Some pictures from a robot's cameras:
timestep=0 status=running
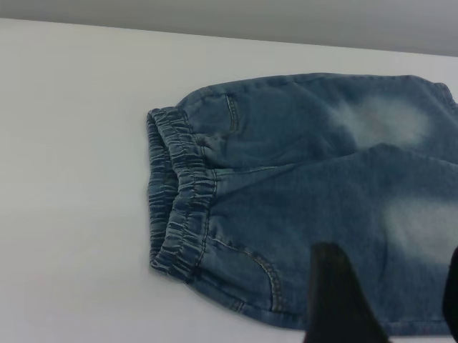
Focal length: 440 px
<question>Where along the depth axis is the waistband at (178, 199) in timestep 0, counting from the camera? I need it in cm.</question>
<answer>47.0 cm.</answer>
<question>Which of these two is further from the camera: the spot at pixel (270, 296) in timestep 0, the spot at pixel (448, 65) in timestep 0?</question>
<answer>The spot at pixel (448, 65) in timestep 0.</answer>
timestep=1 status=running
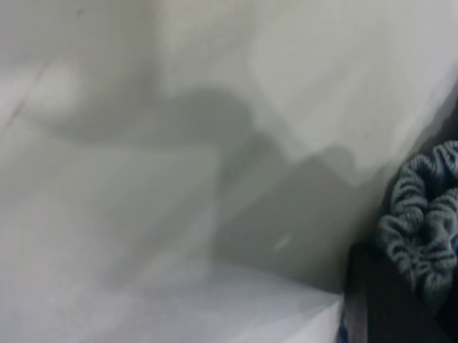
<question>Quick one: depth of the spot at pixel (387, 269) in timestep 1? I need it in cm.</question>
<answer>11.0 cm.</answer>
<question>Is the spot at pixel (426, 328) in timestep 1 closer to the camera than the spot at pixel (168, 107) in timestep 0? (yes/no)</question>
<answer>Yes.</answer>
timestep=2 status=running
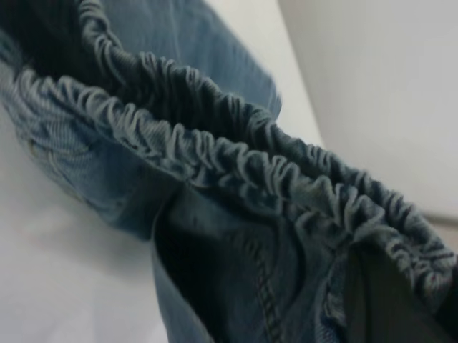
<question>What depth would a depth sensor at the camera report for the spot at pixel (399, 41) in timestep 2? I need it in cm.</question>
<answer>64.6 cm.</answer>
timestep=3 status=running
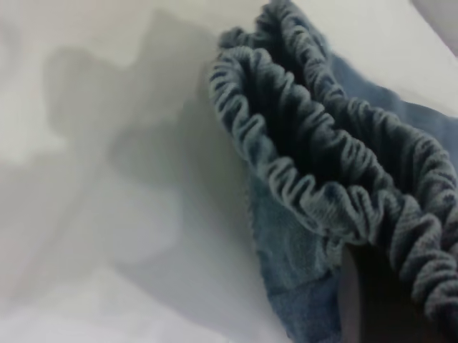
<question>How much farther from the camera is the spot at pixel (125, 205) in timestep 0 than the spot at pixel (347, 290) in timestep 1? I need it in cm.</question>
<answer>35.6 cm.</answer>
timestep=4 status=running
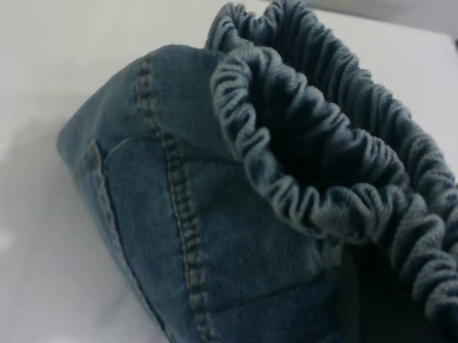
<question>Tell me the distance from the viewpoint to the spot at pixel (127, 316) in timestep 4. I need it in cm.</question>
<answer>36.0 cm.</answer>
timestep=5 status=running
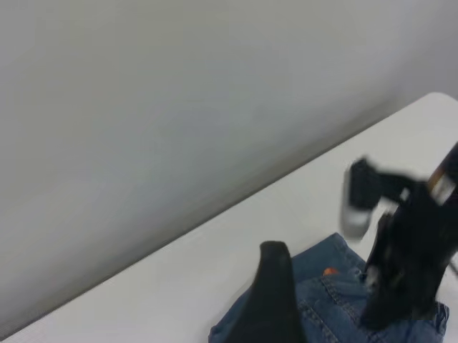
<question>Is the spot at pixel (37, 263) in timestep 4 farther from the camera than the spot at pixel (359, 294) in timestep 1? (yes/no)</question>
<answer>Yes.</answer>
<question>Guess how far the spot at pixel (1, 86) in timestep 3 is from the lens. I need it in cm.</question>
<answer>16.9 cm.</answer>
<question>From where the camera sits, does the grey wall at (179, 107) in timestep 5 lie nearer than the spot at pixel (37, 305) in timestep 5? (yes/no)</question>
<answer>Yes.</answer>
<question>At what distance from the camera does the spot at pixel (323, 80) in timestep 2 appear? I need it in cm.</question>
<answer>80.1 cm.</answer>
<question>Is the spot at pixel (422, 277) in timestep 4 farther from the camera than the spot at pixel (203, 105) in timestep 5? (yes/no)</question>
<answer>No.</answer>
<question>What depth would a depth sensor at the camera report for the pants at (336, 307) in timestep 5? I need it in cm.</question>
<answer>58.2 cm.</answer>
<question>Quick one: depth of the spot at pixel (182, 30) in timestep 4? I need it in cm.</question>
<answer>45.8 cm.</answer>
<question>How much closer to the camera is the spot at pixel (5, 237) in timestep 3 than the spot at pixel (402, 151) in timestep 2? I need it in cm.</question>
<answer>71.1 cm.</answer>
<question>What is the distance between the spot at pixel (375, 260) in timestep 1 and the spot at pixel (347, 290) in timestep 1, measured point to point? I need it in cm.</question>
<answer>1.8 cm.</answer>
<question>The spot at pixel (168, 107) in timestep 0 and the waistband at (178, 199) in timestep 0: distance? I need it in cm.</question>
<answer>14.4 cm.</answer>
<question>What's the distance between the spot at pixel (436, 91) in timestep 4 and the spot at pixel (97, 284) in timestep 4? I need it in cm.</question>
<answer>63.2 cm.</answer>
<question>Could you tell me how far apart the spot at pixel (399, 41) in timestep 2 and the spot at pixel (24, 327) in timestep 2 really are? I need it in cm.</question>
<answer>59.8 cm.</answer>
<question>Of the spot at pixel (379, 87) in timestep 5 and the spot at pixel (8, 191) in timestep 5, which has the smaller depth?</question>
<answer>The spot at pixel (8, 191) in timestep 5.</answer>
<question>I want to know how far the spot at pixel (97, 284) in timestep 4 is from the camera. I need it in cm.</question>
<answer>35.0 cm.</answer>
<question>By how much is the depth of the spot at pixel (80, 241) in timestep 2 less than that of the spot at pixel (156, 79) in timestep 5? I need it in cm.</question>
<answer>22.7 cm.</answer>
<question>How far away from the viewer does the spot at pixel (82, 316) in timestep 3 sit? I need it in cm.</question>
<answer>20.3 cm.</answer>
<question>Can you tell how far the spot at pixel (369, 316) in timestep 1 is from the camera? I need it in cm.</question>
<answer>9.1 cm.</answer>
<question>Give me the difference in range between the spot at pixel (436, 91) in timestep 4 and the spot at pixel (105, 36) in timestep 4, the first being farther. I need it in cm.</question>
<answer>33.4 cm.</answer>
